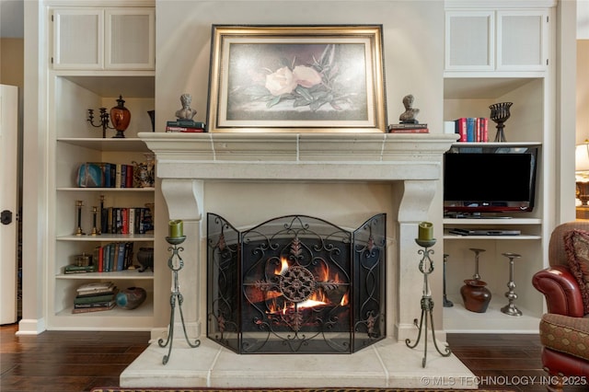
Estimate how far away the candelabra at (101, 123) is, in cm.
299.4
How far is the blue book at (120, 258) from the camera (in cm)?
290.4
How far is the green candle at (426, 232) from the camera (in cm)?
188.7
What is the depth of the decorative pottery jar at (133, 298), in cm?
276.4
